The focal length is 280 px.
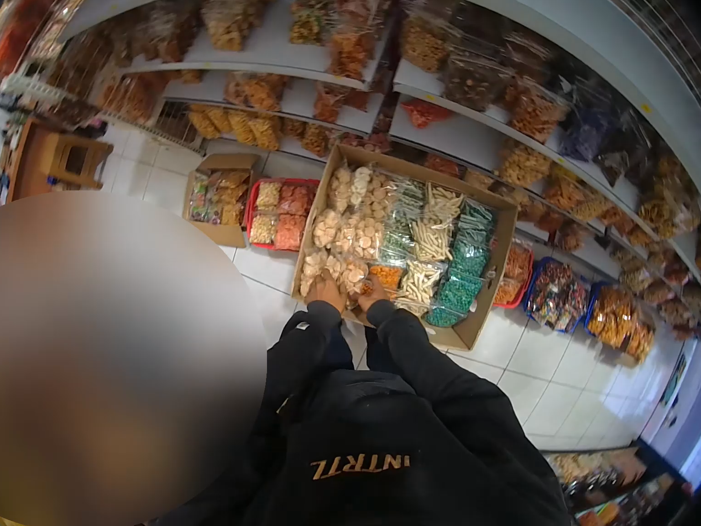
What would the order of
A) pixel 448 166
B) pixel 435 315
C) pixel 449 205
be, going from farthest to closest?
pixel 448 166
pixel 435 315
pixel 449 205

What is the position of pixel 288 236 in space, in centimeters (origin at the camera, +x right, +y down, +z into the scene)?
(-24.7, -10.4, 109.5)

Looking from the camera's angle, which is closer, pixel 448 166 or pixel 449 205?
pixel 449 205

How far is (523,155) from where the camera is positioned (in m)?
0.601

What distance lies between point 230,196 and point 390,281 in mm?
862

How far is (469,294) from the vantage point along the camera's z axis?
0.743 meters

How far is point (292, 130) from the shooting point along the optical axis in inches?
44.87

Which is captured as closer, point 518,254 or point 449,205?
point 449,205

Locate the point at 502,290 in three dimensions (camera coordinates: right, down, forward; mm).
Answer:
(651, 119, 1069)

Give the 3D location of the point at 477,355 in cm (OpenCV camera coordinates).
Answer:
(76.2, 54.8, 148.4)

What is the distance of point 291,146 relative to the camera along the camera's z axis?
1.245 meters

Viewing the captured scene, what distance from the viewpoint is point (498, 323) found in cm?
140.2

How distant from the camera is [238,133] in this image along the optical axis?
3.803 feet

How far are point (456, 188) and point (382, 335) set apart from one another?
0.414 m

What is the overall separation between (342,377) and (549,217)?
1.297 metres

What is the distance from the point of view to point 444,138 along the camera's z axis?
0.767 metres

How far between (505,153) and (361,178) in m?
0.501

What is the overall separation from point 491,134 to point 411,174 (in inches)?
15.00

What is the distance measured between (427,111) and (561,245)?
3.465 feet

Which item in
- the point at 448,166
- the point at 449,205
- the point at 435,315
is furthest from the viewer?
the point at 448,166

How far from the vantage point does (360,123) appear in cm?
78.5

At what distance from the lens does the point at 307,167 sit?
1.283m
